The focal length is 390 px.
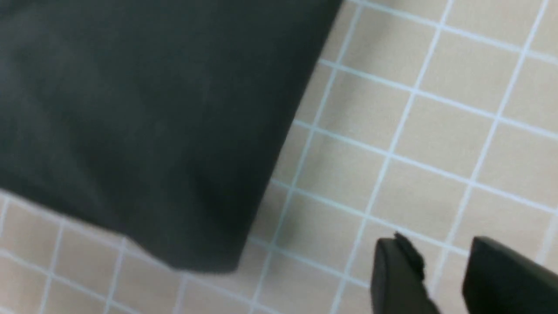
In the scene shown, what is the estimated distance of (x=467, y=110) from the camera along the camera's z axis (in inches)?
8.15

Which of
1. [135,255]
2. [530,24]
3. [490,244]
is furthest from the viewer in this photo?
[135,255]

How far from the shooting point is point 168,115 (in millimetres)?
237

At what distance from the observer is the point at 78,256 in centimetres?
28.0

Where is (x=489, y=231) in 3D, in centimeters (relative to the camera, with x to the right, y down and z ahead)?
(10.7, 3.6, 21.0)

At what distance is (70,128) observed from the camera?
0.830 feet

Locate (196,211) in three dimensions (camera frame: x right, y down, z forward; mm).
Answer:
(-55, 28, 238)

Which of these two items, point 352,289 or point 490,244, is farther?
point 352,289

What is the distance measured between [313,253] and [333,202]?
33 millimetres

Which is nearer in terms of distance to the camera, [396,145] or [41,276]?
[396,145]

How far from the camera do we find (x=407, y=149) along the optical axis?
0.704 feet

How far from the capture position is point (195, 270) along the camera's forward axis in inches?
9.63

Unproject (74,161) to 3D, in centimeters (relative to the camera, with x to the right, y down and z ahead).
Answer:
(-13.6, -0.2, 25.5)

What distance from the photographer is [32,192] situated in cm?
27.6

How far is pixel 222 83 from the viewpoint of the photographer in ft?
0.75

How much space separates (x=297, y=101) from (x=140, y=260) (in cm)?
15.1

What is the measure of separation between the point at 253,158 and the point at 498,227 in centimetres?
13.8

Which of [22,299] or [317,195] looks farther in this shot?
[22,299]

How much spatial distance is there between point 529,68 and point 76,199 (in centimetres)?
28.0

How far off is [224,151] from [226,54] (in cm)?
5.6

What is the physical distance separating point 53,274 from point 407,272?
284mm

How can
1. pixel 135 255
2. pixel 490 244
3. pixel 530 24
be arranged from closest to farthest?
1. pixel 490 244
2. pixel 530 24
3. pixel 135 255

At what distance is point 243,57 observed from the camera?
22.4cm
